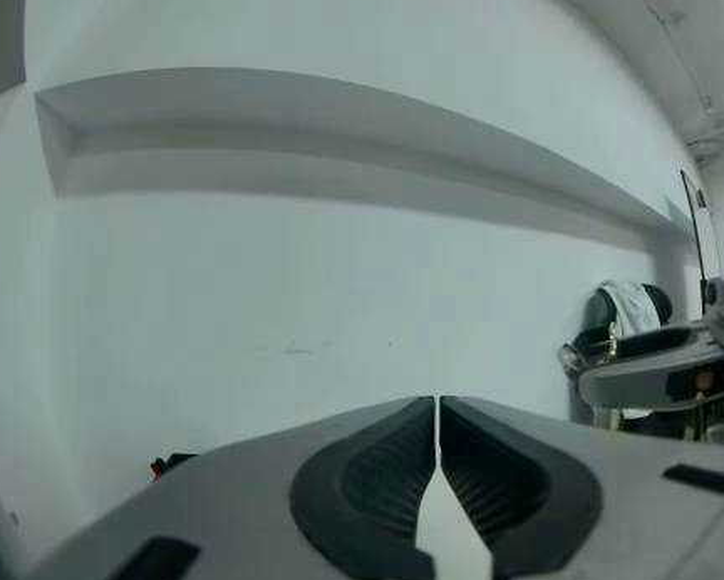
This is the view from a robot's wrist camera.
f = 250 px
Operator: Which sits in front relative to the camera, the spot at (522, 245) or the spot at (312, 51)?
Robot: Comparing the spot at (522, 245) and the spot at (312, 51), the smaller distance from the camera belongs to the spot at (312, 51).
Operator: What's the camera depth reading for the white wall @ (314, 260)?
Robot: The white wall @ (314, 260) sits 19.3 inches from the camera.
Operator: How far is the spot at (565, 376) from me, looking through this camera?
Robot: By my estimate, the spot at (565, 376) is 24.1 inches from the camera.
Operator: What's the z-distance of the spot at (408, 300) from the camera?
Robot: Looking through the camera, the spot at (408, 300) is about 20.6 inches away.
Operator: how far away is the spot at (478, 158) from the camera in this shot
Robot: The depth of the spot at (478, 158) is 20.9 inches.
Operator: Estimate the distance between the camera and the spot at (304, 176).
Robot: From where the picture was taken, the spot at (304, 176) is about 19.3 inches away.
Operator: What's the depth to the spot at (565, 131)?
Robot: From the lens, the spot at (565, 131) is about 17.8 inches away.
